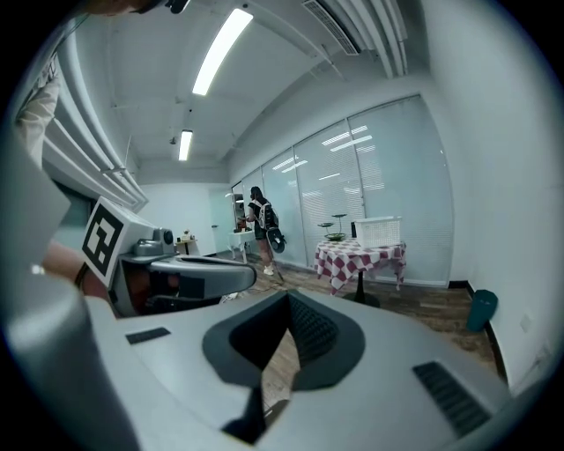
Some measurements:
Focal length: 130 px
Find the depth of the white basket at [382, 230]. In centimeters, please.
86.7 centimeters

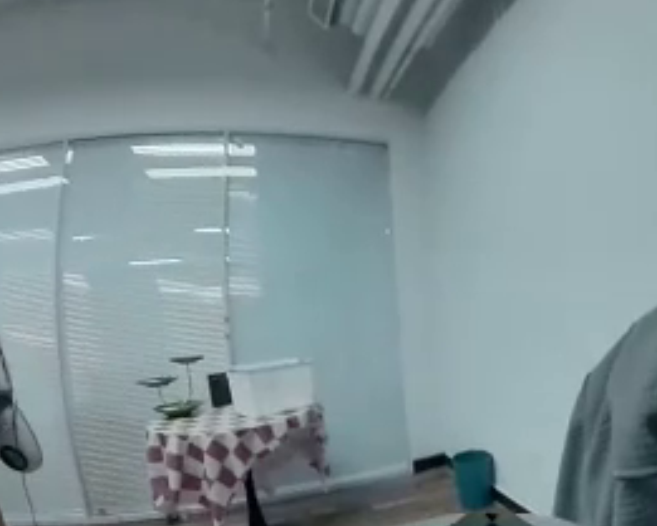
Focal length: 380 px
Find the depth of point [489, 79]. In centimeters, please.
193.6 centimeters

